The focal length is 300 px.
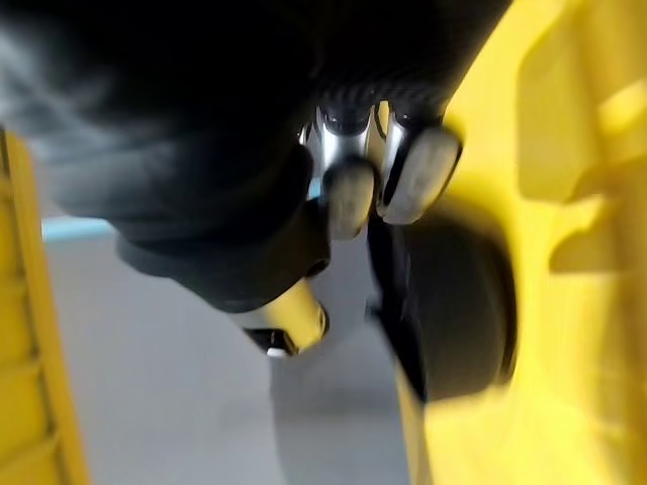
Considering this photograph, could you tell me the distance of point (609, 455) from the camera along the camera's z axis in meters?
0.184

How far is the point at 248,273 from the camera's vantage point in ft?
0.341

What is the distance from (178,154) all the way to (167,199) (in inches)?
0.56

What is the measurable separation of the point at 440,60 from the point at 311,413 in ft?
3.021

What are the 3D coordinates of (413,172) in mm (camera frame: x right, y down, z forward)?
(33, -27, 102)

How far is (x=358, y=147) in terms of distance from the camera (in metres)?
0.098

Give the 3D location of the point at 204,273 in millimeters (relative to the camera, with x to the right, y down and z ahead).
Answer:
(-35, 6, 99)

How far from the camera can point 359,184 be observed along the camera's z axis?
103 mm

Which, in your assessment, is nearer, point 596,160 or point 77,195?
point 77,195

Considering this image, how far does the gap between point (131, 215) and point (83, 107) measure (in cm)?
2.8

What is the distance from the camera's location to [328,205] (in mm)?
107

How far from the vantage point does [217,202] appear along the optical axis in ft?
0.228

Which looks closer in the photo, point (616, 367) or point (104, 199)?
point (104, 199)

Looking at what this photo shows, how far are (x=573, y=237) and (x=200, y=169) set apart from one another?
0.807 ft

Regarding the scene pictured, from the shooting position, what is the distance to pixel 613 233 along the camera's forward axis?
17.9cm

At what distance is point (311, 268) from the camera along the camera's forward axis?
0.139 meters

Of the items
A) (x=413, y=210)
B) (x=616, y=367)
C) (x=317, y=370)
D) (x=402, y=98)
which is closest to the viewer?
(x=402, y=98)

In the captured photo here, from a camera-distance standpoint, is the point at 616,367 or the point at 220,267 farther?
the point at 616,367

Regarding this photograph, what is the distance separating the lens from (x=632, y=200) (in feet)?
0.541

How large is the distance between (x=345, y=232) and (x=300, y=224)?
2.7cm

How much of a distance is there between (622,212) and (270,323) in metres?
0.206

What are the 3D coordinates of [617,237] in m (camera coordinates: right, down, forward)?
(0.176, -0.009, 0.176)

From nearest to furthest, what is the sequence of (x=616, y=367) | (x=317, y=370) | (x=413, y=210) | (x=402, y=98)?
(x=402, y=98) < (x=413, y=210) < (x=616, y=367) < (x=317, y=370)
